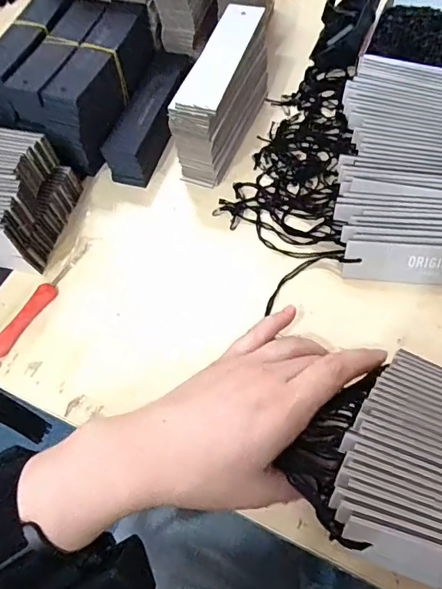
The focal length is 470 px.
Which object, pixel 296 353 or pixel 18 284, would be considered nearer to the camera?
pixel 296 353

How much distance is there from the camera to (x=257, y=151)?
41.9 cm

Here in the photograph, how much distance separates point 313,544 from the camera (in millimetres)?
275

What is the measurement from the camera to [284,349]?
0.279 meters

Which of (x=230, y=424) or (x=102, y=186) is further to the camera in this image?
(x=102, y=186)

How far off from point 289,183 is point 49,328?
22.4 centimetres

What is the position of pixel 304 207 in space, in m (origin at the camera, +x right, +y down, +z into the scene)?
(0.068, -0.071, 0.385)

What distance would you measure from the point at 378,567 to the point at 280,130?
34.7 cm

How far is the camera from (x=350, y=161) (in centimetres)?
37.3

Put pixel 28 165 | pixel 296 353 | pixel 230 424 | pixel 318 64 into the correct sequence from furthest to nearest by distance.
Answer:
1. pixel 318 64
2. pixel 28 165
3. pixel 296 353
4. pixel 230 424

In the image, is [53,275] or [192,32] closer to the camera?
[53,275]

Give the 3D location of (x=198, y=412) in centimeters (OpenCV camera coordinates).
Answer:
(-1.2, 6.1, 24.4)

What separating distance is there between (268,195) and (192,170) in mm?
66

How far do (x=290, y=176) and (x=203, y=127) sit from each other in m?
0.092

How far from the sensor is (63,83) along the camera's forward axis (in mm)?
372

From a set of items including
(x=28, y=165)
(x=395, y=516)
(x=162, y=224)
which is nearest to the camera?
(x=395, y=516)

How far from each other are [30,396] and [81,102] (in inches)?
8.83

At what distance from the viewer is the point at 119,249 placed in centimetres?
38.3

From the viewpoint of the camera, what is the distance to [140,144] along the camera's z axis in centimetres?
39.0

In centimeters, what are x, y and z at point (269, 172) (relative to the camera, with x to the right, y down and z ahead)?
(4.2, -10.5, 40.7)

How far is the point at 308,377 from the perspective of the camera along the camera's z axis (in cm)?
25.0

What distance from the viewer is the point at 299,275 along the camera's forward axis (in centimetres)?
35.4

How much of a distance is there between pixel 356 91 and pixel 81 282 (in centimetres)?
28.5
